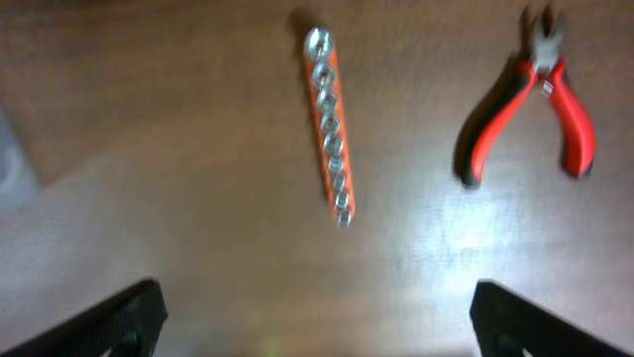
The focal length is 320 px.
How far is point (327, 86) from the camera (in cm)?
18.3
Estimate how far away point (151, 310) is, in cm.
8.9
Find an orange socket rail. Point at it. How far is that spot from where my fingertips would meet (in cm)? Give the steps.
Where the fingertips would meet: at (313, 295), depth ≈ 9.5 cm
Orange socket rail: at (320, 53), depth ≈ 17.5 cm
Forward = object depth - fingertip depth = 17.5 - 9.5 = 8.0 cm
Right of the fingertips ≈ 0.4 cm
Down from the fingertips ≈ -10.2 cm
Distance = √(forward² + right² + down²) = √(8.0² + 0.4² + (-10.2)²) = 13.0 cm
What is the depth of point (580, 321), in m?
0.267
